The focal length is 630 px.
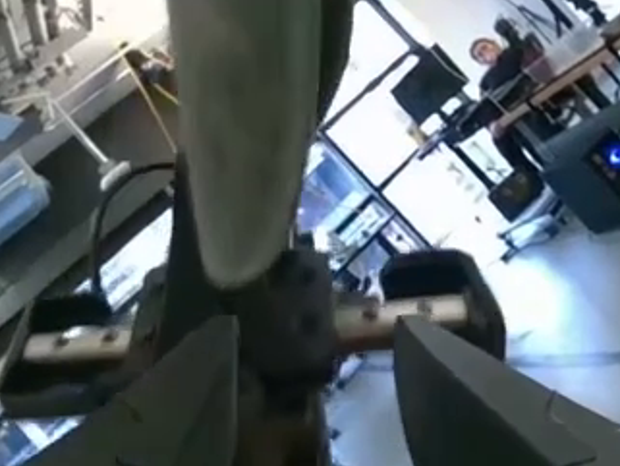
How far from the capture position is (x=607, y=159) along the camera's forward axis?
11.292ft

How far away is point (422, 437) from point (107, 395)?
0.521ft

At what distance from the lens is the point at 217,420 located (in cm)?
8.3

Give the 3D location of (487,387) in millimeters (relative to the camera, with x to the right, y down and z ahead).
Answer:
(22, 19, 78)

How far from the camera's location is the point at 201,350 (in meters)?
0.088

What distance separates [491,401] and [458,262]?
0.182m

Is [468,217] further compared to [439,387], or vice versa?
[468,217]

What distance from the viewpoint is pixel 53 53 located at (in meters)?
3.289

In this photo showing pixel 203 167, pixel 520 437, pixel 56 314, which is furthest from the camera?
pixel 56 314

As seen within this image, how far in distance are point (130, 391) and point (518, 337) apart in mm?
3524

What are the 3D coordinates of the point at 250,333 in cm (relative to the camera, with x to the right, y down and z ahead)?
(-2.0, 3.3, 20.2)

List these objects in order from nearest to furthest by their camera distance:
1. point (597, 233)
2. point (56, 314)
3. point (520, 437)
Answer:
1. point (520, 437)
2. point (56, 314)
3. point (597, 233)

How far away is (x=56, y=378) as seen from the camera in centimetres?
23.4

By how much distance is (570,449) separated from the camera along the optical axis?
6.4cm

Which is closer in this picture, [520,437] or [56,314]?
[520,437]

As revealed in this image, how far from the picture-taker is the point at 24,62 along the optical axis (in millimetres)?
3194

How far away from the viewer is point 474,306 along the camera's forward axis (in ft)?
0.756

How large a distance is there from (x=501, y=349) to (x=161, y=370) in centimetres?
16.5

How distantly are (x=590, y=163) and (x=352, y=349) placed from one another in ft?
11.657

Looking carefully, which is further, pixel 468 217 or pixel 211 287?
pixel 468 217

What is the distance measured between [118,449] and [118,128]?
171.46 inches

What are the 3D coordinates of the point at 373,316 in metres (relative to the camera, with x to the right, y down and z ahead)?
(0.023, 0.031, 0.235)

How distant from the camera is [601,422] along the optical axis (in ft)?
0.231
